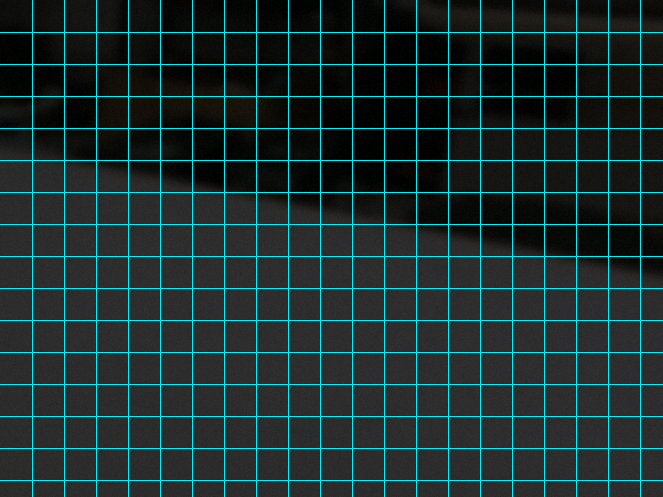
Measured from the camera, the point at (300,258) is 0.42 metres away.
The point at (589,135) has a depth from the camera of 1.94 metres.
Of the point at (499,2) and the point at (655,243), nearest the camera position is the point at (655,243).
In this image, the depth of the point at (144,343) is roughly 0.32 metres.
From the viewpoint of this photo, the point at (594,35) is 1.44 metres away.
